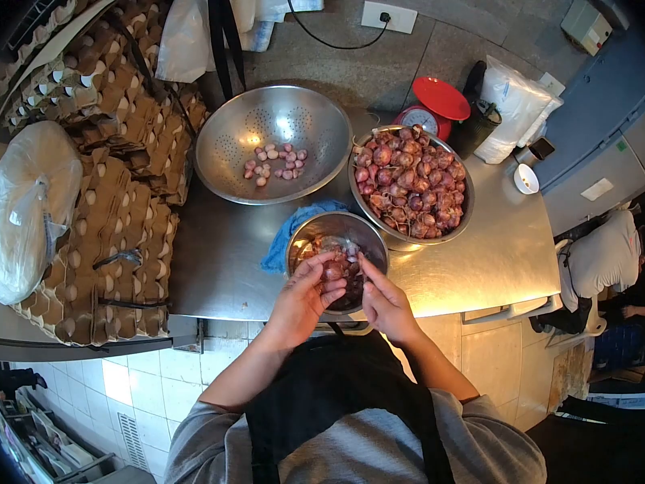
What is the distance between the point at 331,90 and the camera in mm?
614

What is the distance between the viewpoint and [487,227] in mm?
594

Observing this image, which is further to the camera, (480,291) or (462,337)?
(462,337)

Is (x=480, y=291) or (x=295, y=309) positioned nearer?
(x=295, y=309)

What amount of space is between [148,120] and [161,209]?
0.692ft

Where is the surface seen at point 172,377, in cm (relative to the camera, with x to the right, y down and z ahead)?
(-97.0, 86.2, 119.6)

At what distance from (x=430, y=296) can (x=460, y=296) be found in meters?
0.088

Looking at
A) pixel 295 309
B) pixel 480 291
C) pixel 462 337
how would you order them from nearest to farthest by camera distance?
1. pixel 295 309
2. pixel 480 291
3. pixel 462 337

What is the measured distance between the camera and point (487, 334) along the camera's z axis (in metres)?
1.272

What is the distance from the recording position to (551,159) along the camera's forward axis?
0.553m

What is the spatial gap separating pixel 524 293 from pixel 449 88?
62.5cm

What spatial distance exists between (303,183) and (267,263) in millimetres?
215

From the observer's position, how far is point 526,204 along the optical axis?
62.8 centimetres

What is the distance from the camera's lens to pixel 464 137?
58.3 cm

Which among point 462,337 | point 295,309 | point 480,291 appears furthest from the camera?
point 462,337

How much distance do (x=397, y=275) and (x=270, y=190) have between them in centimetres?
36.6

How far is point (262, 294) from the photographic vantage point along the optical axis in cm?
51.1

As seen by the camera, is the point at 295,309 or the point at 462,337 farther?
the point at 462,337

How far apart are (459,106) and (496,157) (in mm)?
243

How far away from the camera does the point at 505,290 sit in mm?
542

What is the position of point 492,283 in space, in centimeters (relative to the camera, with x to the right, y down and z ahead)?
(45.6, 10.9, 54.3)

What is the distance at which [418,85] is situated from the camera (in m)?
0.499

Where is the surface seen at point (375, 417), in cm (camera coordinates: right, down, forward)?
(5.6, 18.4, 20.8)
